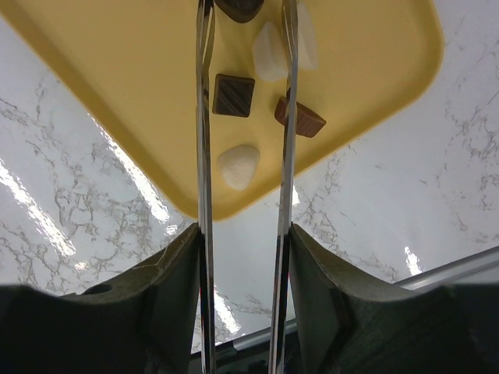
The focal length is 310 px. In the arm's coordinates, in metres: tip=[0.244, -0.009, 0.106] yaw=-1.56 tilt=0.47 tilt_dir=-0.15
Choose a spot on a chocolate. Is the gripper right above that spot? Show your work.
Chocolate: pixel (232, 97)
Where the gripper would land: (236, 173)
Offset right in the picture ≈ -0.001 m
Offset up in the picture ≈ 0.054 m
Picture right, in the arm's axes = (cos(yaw), sin(yaw)) = (cos(-1.56), sin(-1.56)) = (0.011, -1.000)
Picture up, in the arm's axes = (-sin(yaw), cos(yaw)) = (1.000, 0.011)
Move = offset right × picture right + offset up × picture up = -0.001 × (0.011, -1.000) + 0.054 × (1.000, 0.011) = (0.054, 0.002) m
Goal = tip + move = (0.244, -0.009) + (0.054, 0.002) = (0.298, -0.007) m
Length of the move = √(0.054² + 0.002²) = 0.054 m
Lined up (within 0.02 m)? 0.054 ≥ 0.02, so no
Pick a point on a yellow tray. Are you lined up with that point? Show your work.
Yellow tray: pixel (122, 54)
Where the gripper would land: (236, 173)
Offset right in the picture ≈ -0.072 m
Offset up in the picture ≈ 0.081 m
Picture right, in the arm's axes = (cos(yaw), sin(yaw)) = (cos(-1.56), sin(-1.56)) = (0.011, -1.000)
Picture up, in the arm's axes = (-sin(yaw), cos(yaw)) = (1.000, 0.011)
Move = offset right × picture right + offset up × picture up = -0.072 × (0.011, -1.000) + 0.081 × (1.000, 0.011) = (0.080, 0.073) m
Goal = tip + move = (0.244, -0.009) + (0.080, 0.073) = (0.324, 0.064) m
Length of the move = √(0.080² + 0.073²) = 0.108 m
Lined up (within 0.02 m)? 0.108 ≥ 0.02, so no
